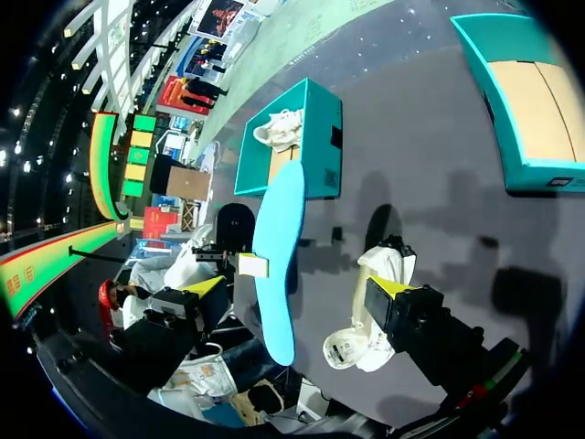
- Depth estimate for the spot at pixel column 303, row 332, please. I need it in millimeters. Return JSON.
- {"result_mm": 521}
- In this picture, how far from the camera is the spot at pixel column 251, row 265, in millimeters? Return JSON.
- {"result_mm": 212}
- Estimate the real-world distance between the spot at pixel column 303, row 332 and the spot at pixel column 269, row 189. I need it in millimeters. Return JSON.
- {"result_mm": 495}
- Work out how far the spot at pixel column 366, row 319 is from the camera's viewpoint. I need it in millimeters. Return JSON.
- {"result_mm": 297}
- Find the real distance, not the image one, between the spot at pixel column 191, row 194 and the spot at pixel column 208, row 191. I need it in millimeters. Return JSON.
- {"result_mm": 477}
- What's the depth of the spot at pixel column 269, row 189 in this frame, in millimeters? Return JSON.
- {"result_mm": 249}
- I'd like to know the distance between the spot at pixel column 251, row 265 and the spot at pixel column 366, row 319. I need it in millimeters. Return JSON.
- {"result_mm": 240}
- From the viewpoint of this shot, is the spot at pixel column 208, row 191 under 6000 mm away? Return JSON.
- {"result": true}
